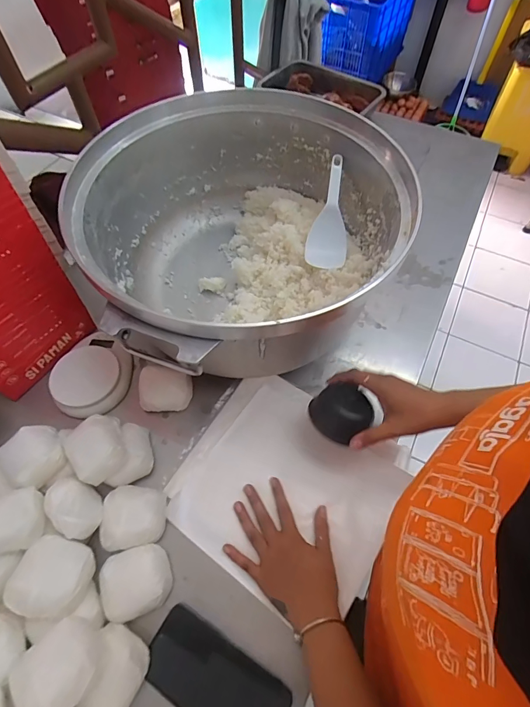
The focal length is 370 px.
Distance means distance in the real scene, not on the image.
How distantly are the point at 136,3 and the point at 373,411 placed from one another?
91.9 cm

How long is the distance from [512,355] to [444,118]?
1513 millimetres

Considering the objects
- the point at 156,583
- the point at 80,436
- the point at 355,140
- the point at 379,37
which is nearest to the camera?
the point at 156,583

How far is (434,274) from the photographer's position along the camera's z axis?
0.747m

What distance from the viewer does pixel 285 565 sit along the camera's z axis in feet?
1.579

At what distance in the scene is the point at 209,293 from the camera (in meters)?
0.665

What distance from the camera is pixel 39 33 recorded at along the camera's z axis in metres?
0.670

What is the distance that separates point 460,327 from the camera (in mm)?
1617

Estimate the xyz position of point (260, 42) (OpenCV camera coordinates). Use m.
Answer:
(-0.014, -0.952, 1.097)

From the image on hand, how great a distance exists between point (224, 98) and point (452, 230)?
517 mm

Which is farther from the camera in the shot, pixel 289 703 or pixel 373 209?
pixel 373 209

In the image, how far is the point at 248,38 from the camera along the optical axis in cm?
107.7

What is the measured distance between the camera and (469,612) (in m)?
0.200

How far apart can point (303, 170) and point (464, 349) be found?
4.068 ft

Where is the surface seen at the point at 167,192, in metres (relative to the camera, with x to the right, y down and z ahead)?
(-0.181, -0.300, 0.676)

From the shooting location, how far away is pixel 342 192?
2.141 ft

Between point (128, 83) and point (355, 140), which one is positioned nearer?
point (355, 140)

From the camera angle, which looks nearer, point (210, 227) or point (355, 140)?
point (355, 140)

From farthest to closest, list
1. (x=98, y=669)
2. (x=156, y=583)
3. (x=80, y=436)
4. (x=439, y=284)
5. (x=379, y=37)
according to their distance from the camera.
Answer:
(x=379, y=37)
(x=439, y=284)
(x=80, y=436)
(x=156, y=583)
(x=98, y=669)

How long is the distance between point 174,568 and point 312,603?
0.599 ft

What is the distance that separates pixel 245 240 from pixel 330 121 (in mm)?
248

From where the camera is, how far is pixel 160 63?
32.11 inches

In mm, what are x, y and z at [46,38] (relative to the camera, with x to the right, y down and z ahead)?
(-413, -596, 678)
